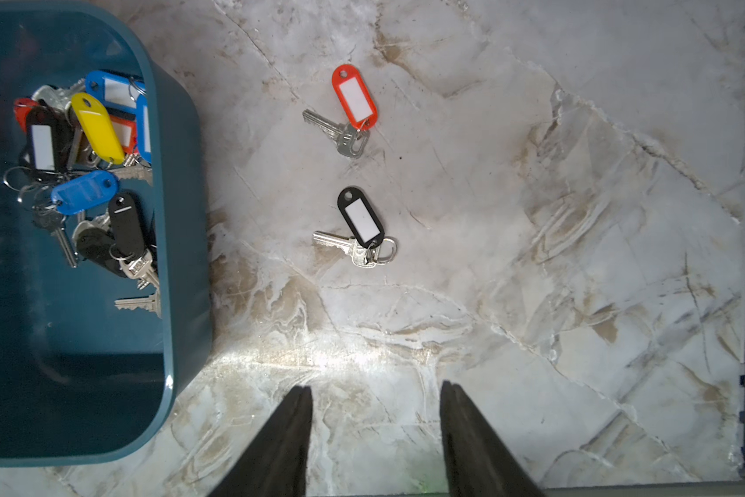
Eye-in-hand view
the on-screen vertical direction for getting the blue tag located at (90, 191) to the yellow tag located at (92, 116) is up
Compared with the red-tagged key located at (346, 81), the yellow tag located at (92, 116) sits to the left in the photo.
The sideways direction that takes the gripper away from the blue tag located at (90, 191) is right.
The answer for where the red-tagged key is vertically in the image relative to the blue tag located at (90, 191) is up.
